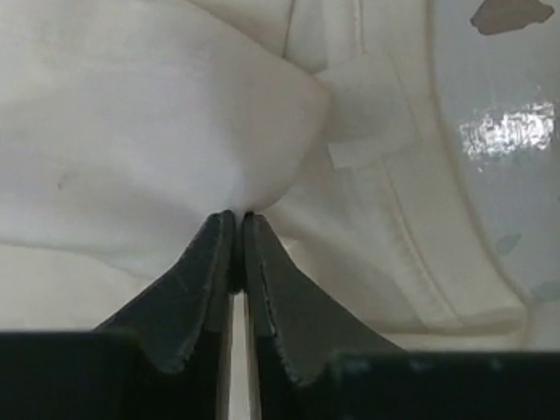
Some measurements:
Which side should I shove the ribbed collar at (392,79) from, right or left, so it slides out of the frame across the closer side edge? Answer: left
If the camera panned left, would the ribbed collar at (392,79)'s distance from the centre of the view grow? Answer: yes
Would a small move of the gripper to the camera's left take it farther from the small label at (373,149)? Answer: yes
